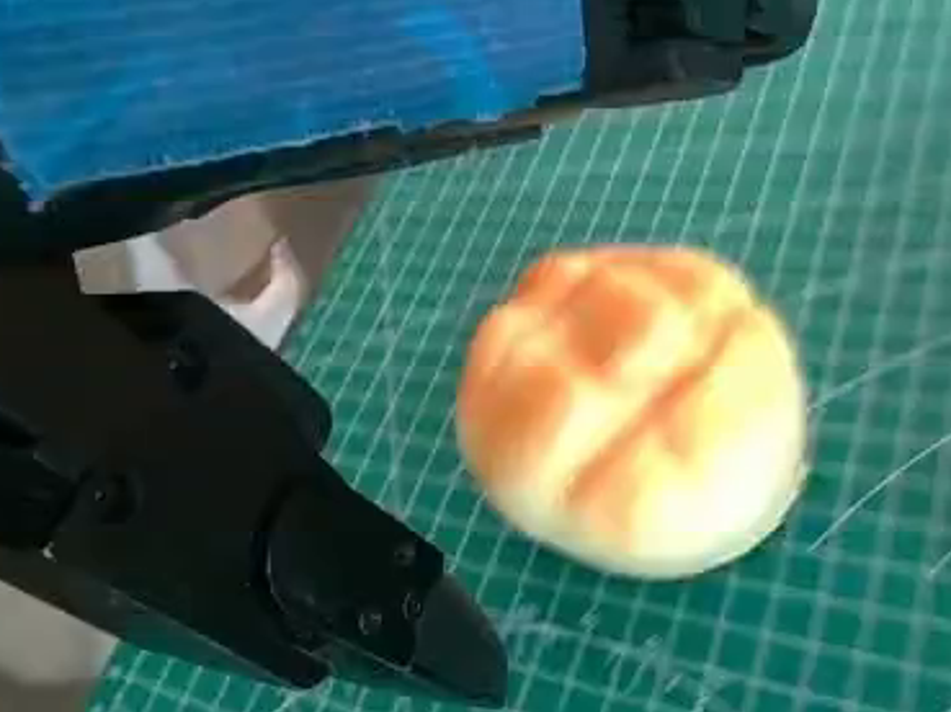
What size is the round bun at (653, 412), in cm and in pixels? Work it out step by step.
True span ≈ 7.4 cm
Edges: (457, 412), (805, 412)
Span in pixels = 805 - 457 = 348 px
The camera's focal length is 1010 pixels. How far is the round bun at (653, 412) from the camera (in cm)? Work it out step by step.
Depth = focal length × true span / span in pixels = 1010 × 7.4 / 348 = 21.5 cm
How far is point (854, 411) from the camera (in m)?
0.235
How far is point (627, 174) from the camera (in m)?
0.307
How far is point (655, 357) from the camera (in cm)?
20.7
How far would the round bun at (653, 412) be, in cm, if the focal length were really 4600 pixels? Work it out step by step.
Depth = focal length × true span / span in pixels = 4600 × 7.4 / 348 = 97.8 cm
